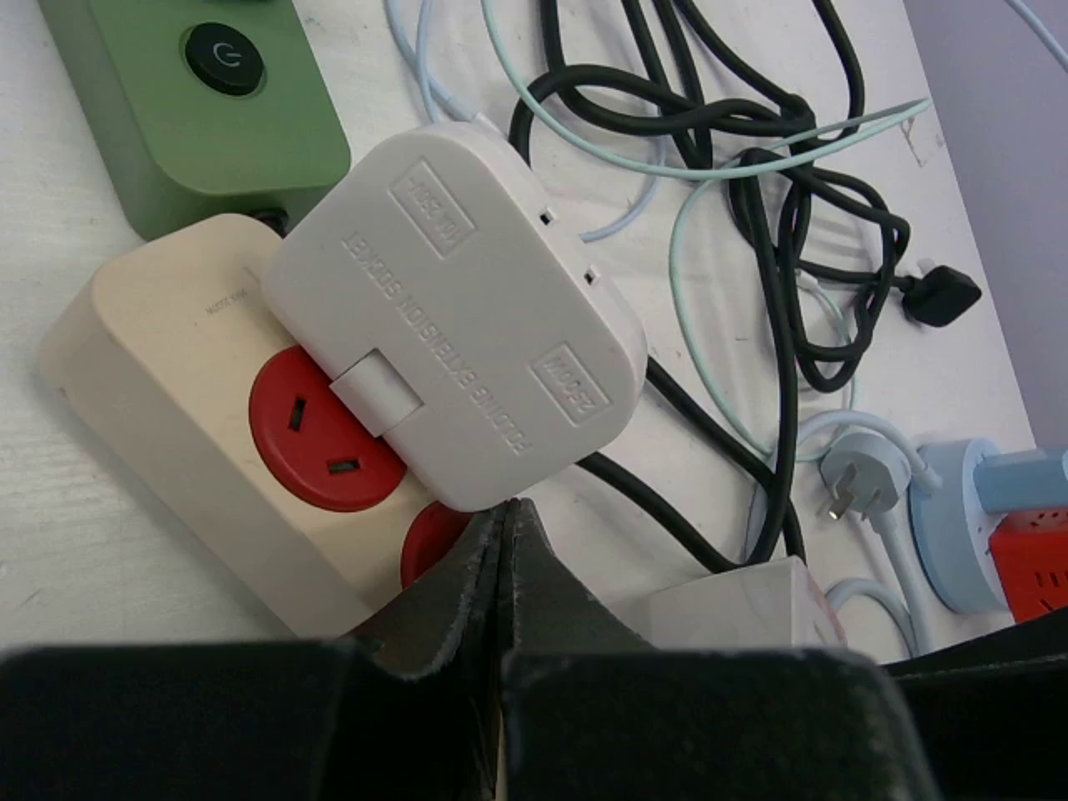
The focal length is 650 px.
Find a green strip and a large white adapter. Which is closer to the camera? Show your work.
Green strip: at (201, 92), depth: about 13.6 cm
Large white adapter: at (458, 319), depth: about 11.0 cm
Comparison: 11.0 < 13.6
Closer to the camera: large white adapter
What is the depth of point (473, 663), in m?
0.073
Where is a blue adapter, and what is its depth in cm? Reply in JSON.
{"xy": [985, 521], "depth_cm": 36.0}
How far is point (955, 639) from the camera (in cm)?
36.7
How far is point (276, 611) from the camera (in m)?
0.134
